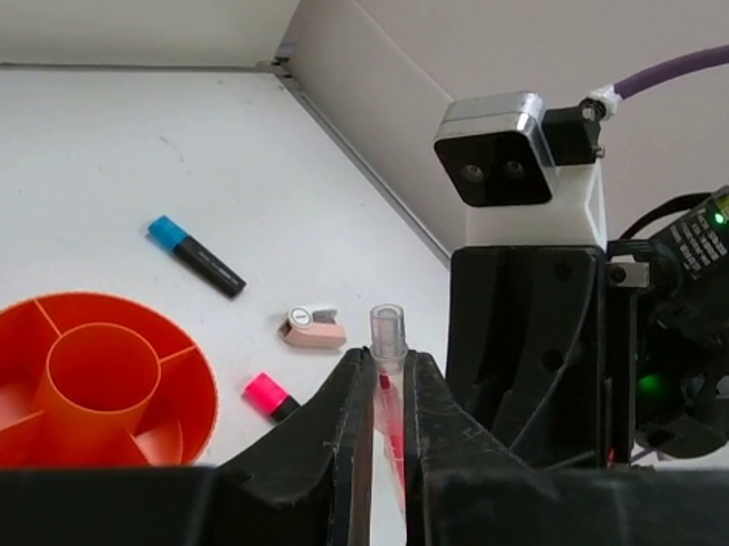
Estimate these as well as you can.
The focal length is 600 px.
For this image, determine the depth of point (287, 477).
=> Approx. 7.2 cm.
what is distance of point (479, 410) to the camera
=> Approx. 20.6 cm.
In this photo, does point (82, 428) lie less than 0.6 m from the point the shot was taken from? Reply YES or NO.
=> YES.
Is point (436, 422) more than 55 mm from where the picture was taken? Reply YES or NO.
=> YES.
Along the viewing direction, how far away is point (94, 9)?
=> Approx. 69.8 cm.
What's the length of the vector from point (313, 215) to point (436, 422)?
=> Approx. 67.4 cm.
